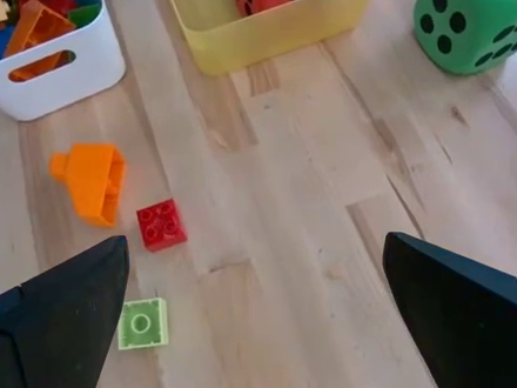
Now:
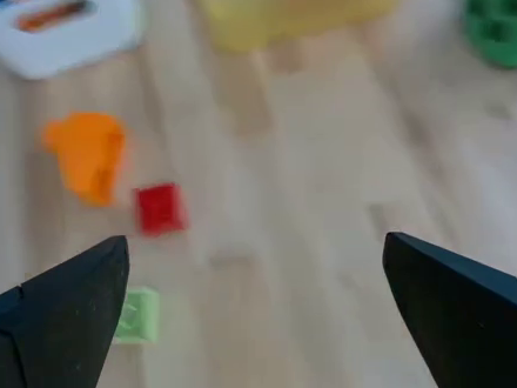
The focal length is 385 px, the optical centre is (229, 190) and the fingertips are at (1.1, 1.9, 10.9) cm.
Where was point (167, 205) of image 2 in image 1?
[167, 221]
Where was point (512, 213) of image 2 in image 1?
[474, 204]
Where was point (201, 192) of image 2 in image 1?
[197, 206]
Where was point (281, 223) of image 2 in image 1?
[271, 229]
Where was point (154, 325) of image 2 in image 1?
[165, 329]
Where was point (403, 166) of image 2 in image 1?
[374, 168]
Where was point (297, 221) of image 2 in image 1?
[285, 226]
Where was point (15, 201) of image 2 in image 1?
[27, 229]
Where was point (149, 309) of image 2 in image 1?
[160, 316]
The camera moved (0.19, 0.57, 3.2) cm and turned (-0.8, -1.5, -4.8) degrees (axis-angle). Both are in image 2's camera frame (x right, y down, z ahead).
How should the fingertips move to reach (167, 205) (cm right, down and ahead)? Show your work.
In image 1: (167, 221)
Lens distortion: small
Without the rotation = (167, 221) rotated by (0.8, 1.5, 4.8) degrees = (175, 211)
Shift in x = 175 − 167 = 8 px, too small to triangulate
Depth by eye ≈ 26.9 cm
Right of the camera = (x − centre x) × depth ÷ focal length = (167 − 229) × 26.9 ÷ 385 = -4.3 cm
Down from the camera = (y − centre y) × depth ÷ focal length = (205 − 190) × 26.9 ÷ 385 = 1.0 cm
From the fingertips = (right, down, depth) − fingertips = (-4.3, 1.0, 26.9) − (1.1, 1.9, 10.9) = (-5.4, -0.9, 16.0) cm
Between the fingers? no
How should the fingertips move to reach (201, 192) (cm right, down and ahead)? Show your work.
In image 1: (197, 206)
Lens distortion: small
Without the rotation = (197, 206) rotated by (0.8, 1.5, 4.8) degrees = (206, 198)
Shift in y = 198 − 192 = 6 px, too small to triangulate
Depth by eye ≈ 29.1 cm
Right of the camera = (x − centre x) × depth ÷ focal length = (201 − 229) × 29.1 ÷ 385 = -2.1 cm
Down from the camera = (y − centre y) × depth ÷ focal length = (192 − 190) × 29.1 ÷ 385 = 0.2 cm
From the fingertips = (right, down, depth) − fingertips = (-2.1, 0.2, 29.1) − (1.1, 1.9, 10.9) = (-3.2, -1.7, 18.2) cm
Between the fingers? no
